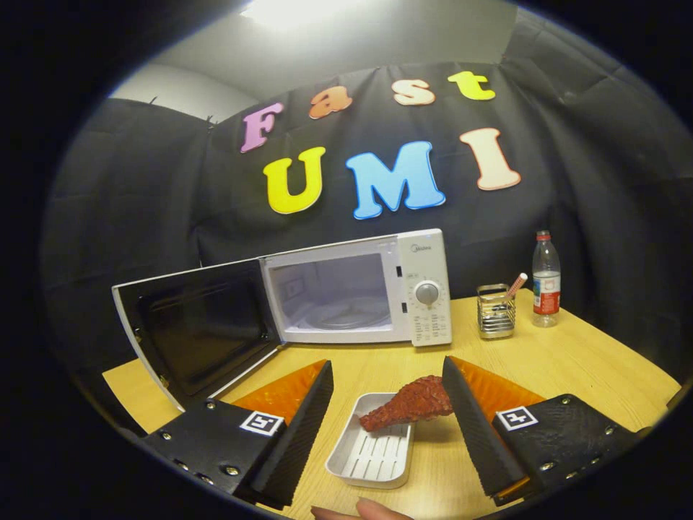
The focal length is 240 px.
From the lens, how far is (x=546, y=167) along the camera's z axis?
520mm

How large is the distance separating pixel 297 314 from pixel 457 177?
0.70 meters

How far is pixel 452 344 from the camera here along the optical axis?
0.38 meters

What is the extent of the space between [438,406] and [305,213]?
89.4 cm

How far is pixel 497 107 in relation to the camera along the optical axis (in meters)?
0.61

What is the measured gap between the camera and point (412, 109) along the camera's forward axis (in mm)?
774

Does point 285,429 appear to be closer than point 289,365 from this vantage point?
Yes

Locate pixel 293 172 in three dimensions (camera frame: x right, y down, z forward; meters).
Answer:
(-0.247, -0.440, 0.965)

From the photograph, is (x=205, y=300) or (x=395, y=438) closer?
(x=395, y=438)

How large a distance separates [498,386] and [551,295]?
391 millimetres

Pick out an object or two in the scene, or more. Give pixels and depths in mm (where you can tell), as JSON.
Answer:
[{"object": "wooden table", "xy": [567, 361], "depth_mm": 200}, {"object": "white ribbed tray", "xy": [372, 454]}, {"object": "plastic bottle", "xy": [546, 281], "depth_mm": 323}, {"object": "small metal holder", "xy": [496, 313], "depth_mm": 357}]

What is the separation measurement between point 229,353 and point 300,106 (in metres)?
1.26

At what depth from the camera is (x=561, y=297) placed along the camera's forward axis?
0.52m

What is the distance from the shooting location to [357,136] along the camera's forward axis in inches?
33.84

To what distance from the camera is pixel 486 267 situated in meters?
0.65

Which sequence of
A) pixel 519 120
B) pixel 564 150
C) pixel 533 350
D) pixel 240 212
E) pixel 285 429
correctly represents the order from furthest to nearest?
pixel 240 212 > pixel 519 120 > pixel 564 150 > pixel 533 350 > pixel 285 429

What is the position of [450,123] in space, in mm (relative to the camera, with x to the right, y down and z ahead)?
(375, -628, 714)

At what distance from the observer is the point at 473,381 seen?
9.0 cm
